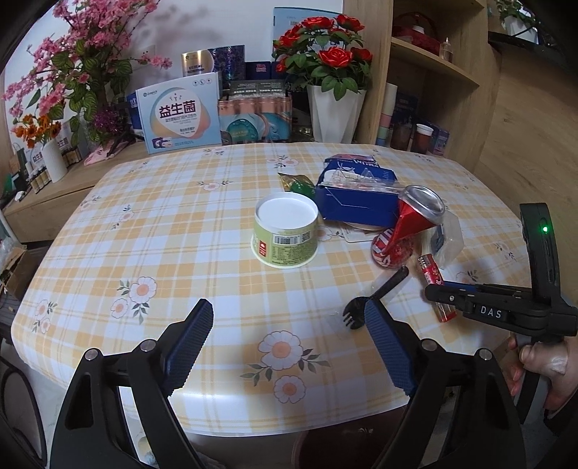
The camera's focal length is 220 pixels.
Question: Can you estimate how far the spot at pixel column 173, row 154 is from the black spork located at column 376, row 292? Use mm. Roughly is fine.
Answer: Approximately 575 millimetres

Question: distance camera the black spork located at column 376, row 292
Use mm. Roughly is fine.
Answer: Approximately 217 millimetres

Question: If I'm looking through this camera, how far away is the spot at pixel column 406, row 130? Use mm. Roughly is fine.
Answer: Approximately 632 millimetres

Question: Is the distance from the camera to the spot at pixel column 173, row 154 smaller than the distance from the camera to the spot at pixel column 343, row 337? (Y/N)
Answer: N

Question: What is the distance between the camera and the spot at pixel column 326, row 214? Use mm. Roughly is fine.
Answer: Approximately 285 millimetres

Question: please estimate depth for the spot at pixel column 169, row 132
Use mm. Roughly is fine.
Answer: Approximately 575 millimetres

